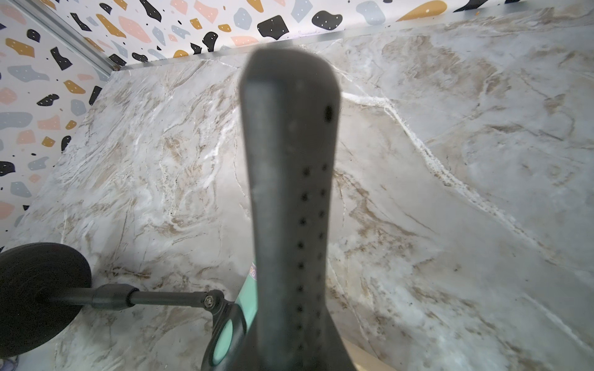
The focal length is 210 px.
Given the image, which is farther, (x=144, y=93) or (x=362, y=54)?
(x=144, y=93)

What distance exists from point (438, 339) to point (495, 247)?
0.265ft

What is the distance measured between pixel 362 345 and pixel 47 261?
1.210 feet

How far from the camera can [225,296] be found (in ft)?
0.75

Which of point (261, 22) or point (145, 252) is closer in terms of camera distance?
point (145, 252)

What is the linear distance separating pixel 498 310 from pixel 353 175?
14.8 cm

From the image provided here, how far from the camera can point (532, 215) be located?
0.16m

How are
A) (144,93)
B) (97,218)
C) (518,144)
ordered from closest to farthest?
(518,144) < (97,218) < (144,93)

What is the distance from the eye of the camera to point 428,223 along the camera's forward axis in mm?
186

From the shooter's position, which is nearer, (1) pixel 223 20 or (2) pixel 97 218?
(2) pixel 97 218

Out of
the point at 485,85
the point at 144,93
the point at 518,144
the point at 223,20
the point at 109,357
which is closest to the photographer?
the point at 518,144

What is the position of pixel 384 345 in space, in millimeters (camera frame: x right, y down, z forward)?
(74, 121, 167)

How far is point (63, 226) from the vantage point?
38.4cm

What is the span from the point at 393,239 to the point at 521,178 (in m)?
0.11

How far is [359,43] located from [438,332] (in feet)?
1.05

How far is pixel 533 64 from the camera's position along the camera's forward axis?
203 millimetres

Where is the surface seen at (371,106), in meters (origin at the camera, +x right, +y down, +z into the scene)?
(0.095, -0.087, 0.249)

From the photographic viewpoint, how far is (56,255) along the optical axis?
264 millimetres

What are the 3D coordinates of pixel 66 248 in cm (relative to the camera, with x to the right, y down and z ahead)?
(-30.1, 7.9, 27.6)

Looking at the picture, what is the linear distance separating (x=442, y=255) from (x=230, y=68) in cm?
40.1

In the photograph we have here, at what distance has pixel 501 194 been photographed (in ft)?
0.57

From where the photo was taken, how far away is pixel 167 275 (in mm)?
265

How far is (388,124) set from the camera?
9.19 inches
